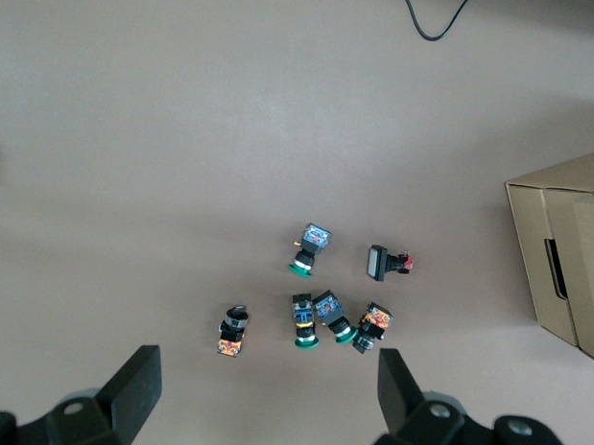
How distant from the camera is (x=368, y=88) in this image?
547 millimetres

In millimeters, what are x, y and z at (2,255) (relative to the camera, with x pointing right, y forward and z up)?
(-464, 581, -52)

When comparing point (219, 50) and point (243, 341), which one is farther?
point (243, 341)

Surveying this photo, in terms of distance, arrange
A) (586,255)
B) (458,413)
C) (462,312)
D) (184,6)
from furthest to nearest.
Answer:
(462,312) → (184,6) → (586,255) → (458,413)

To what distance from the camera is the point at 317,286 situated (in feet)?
1.93

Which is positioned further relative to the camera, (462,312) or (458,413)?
(462,312)

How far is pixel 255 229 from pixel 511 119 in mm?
422

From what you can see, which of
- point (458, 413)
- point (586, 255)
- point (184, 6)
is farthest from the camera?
point (184, 6)

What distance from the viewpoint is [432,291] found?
1.933 ft

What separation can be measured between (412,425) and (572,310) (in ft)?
1.72

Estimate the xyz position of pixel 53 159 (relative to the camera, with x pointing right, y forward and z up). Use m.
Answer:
(-0.371, 0.561, 0.096)

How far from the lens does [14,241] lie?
57.8cm

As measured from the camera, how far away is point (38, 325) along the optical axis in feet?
1.96

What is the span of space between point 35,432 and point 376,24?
58.5cm

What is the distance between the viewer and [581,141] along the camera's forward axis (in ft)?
1.83

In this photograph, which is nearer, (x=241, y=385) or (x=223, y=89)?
(x=223, y=89)

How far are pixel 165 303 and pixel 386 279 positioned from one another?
1.157 ft

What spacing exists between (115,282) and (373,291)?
1.343ft

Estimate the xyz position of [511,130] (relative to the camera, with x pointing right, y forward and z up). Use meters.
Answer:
(0.325, 0.555, 0.139)

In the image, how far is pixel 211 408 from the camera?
2.021 feet

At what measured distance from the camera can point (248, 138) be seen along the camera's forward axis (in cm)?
55.7

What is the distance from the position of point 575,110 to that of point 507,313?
327 mm

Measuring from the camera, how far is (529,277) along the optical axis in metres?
0.58
